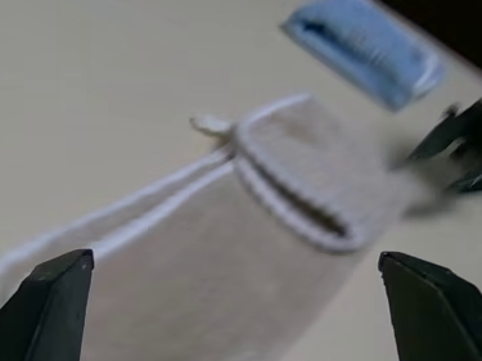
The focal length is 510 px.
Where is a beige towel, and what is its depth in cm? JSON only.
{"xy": [224, 256], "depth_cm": 32.2}
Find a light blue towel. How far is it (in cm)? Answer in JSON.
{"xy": [347, 31], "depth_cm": 54.8}
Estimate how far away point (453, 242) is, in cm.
44.7
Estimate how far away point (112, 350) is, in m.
0.251
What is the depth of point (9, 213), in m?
0.282
